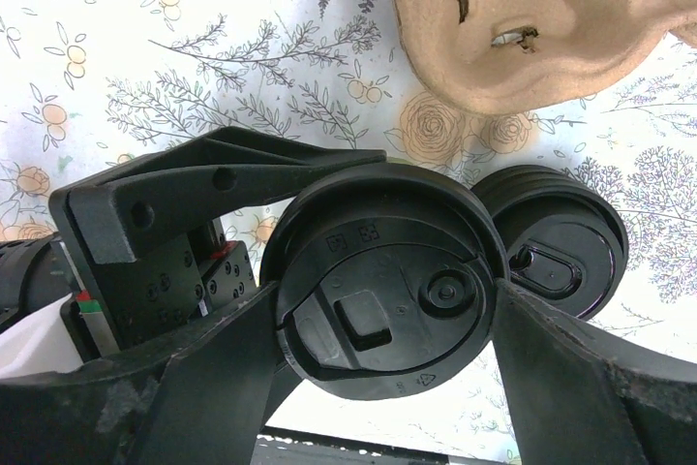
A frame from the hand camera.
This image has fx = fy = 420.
- Suppose the picture is rotated 180 degrees. Which side of the gripper would the brown pulp cup carrier then be on, left or right?
- left
- Viewing this photo on a small screen that starts at the top and scrolls down, which of the brown pulp cup carrier or the chunky round black plastic lid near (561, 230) comes into view first?
- the brown pulp cup carrier
- Taking min over x of the image's centre point and the brown pulp cup carrier, which would be picked, the object or the centre?
- the centre
- If the photo is cropped starting at the lower edge, would the brown pulp cup carrier be removed before the chunky round black plastic lid?
- no
